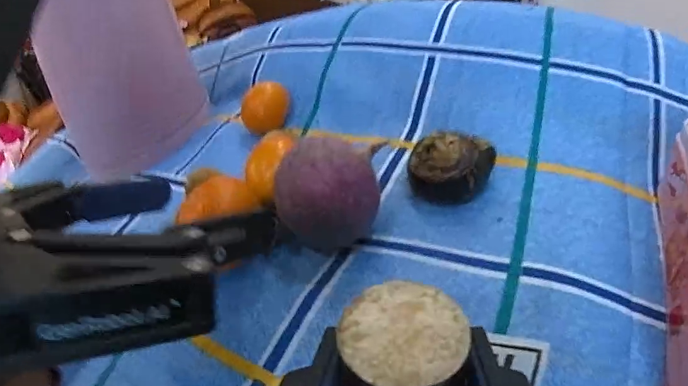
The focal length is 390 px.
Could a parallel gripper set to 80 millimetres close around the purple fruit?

yes

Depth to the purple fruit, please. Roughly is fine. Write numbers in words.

one hundred fifty-three millimetres

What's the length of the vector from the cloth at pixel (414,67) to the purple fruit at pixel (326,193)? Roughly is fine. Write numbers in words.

one hundred forty-five millimetres

